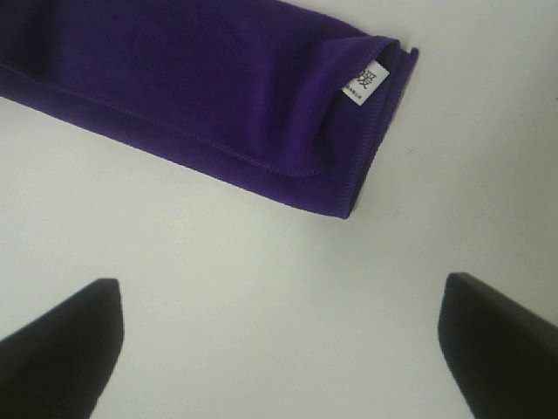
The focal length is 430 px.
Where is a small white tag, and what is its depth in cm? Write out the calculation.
Location: (359, 89)
Opposite edges: (351, 98), (382, 66)
Size in the image = √((382 − 351)² + (98 − 66)²) = 45 px
True size ≈ 2.6 cm
Distance = focal length × true size / size in the image = 430 × 2.6 / 45 = 24.8 cm
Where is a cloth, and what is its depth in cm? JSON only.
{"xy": [223, 87], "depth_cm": 28.0}
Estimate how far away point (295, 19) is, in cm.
27.3
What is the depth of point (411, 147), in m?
0.27
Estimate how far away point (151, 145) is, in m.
0.29
